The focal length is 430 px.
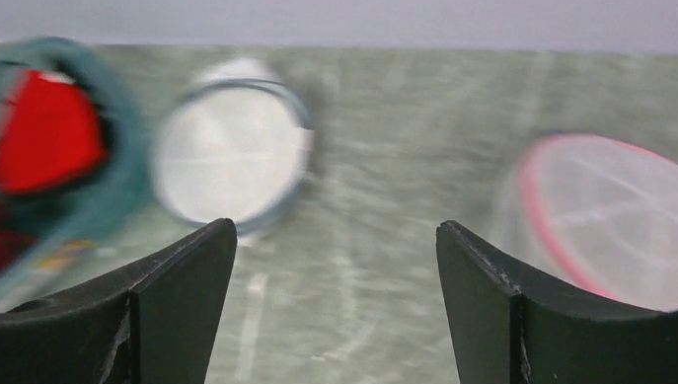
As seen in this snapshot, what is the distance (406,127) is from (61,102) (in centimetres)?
37.8

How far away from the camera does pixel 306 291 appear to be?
0.417 metres

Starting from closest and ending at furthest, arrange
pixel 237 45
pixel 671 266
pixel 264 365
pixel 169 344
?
pixel 169 344 < pixel 671 266 < pixel 264 365 < pixel 237 45

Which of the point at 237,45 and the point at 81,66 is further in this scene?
the point at 237,45

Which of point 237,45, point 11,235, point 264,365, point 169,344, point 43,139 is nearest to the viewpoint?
point 169,344

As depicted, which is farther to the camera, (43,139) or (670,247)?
(43,139)

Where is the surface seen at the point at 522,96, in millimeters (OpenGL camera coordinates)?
(195, 102, -444)

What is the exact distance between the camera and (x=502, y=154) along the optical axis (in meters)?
0.427

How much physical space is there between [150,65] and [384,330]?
43.2cm

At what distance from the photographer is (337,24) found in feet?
1.569

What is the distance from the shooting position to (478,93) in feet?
1.492

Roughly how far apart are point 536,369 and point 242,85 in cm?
44.3

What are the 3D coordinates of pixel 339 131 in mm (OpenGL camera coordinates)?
(1, 66, -468)

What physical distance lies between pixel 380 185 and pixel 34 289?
0.362 m

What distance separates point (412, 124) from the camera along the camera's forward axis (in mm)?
456

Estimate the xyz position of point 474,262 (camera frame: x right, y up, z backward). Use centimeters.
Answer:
(3.3, -1.7, -10.3)

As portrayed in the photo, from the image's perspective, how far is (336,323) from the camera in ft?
1.322

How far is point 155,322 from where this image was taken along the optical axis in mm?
93

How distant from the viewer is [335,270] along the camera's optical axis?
16.52 inches

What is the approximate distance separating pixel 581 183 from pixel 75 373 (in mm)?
310

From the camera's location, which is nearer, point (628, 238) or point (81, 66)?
point (628, 238)

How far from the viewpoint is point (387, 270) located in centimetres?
41.1

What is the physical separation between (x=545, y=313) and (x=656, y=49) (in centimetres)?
50.3
